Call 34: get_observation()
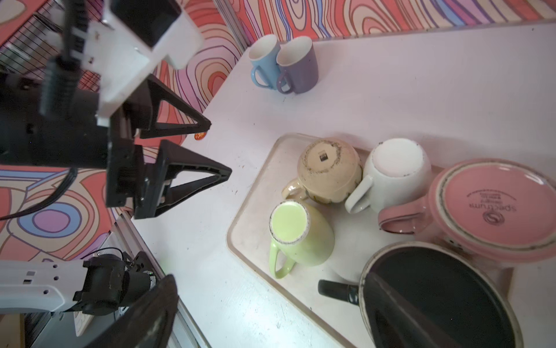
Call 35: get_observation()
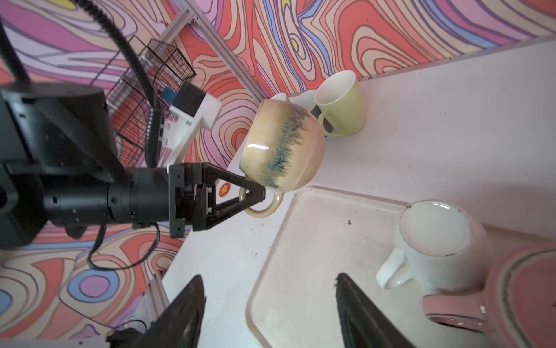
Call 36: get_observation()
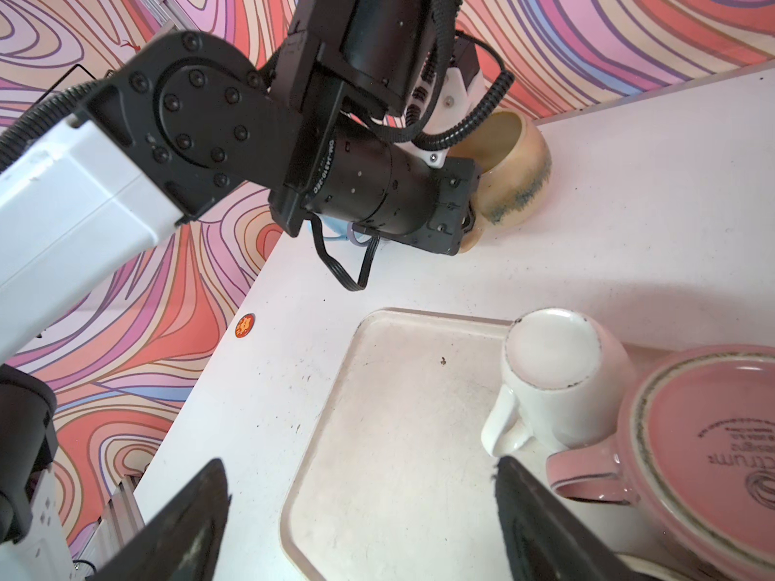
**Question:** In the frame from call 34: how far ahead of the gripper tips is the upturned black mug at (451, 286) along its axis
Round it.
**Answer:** 4cm.

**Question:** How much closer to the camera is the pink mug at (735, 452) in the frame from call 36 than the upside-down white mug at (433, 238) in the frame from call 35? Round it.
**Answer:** 5cm.

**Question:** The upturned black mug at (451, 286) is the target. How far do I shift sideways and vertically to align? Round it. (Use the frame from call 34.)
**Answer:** Right 15cm, then down 6cm.

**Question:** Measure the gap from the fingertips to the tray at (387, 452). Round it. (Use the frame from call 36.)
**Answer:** 26cm.

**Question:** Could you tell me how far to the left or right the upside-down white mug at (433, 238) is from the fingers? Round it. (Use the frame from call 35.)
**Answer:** Right 15cm.

